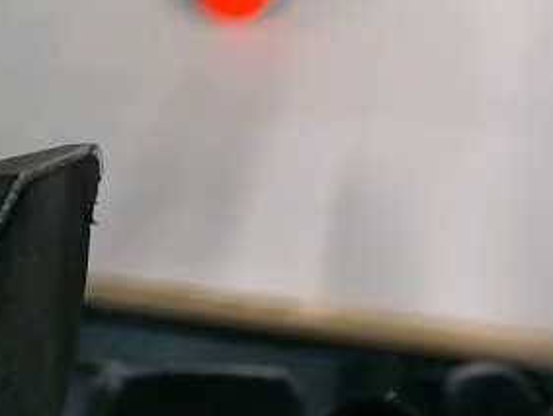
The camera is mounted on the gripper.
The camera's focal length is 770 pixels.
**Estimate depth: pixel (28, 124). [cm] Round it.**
Close to 21 cm.

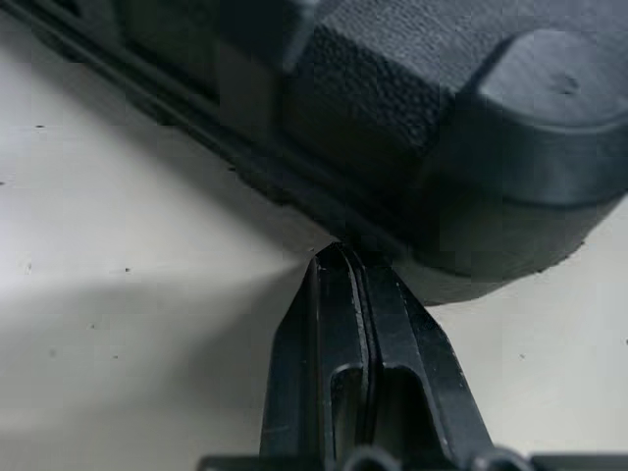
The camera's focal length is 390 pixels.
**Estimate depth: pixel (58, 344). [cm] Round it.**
Close to 9 cm.

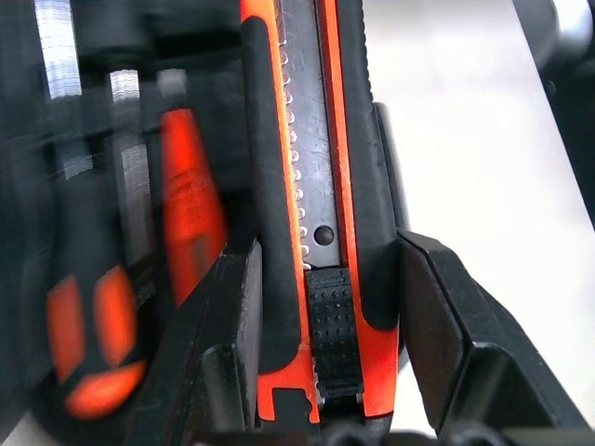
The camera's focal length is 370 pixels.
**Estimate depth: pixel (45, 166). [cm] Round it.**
Close to 13 cm.

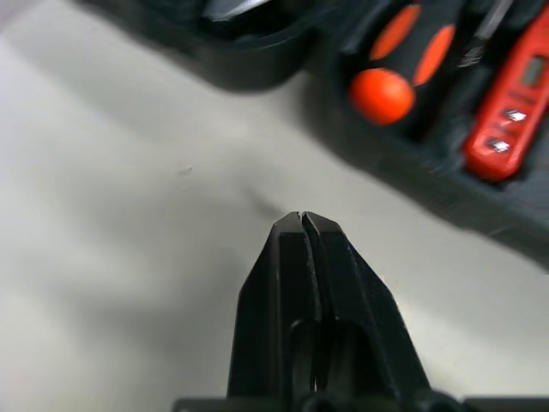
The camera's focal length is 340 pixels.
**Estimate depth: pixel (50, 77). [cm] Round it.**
Close to 13 cm.

